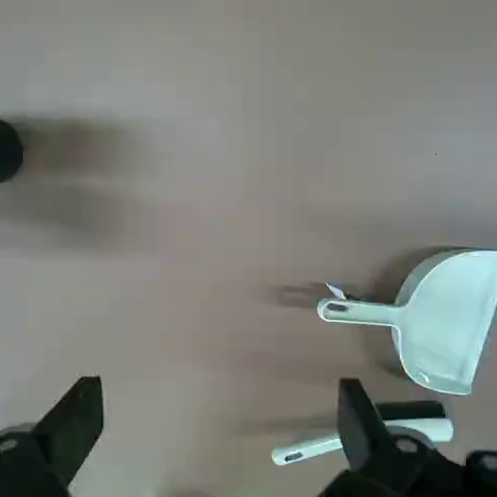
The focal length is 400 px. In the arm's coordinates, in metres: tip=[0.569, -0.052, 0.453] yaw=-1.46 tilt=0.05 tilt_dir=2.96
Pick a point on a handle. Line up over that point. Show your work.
Handle: at (332, 310)
Spot straight below the gripper: (248, 233)
Offset right in the image ~ 0.118 m
Offset up in the image ~ -0.099 m
Image right, in the arm's axes = (cos(yaw), sin(yaw)) = (cos(-1.46), sin(-1.46)) = (0.111, -0.994)
Image up, in the arm's axes = (-sin(yaw), cos(yaw)) = (0.994, 0.111)
Move = offset right * image right + offset up * image up = 0.118 * (0.111, -0.994) + (-0.099) * (0.994, 0.111) = (-0.085, -0.128) m
Target = tip + move = (0.569, -0.052) + (-0.085, -0.128) = (0.484, -0.180) m
Length of the move = sqrt((-0.085)**2 + (-0.128)**2) = 0.154 m
Already lined up (within 0.02 m)? 0.154 >= 0.02, so no
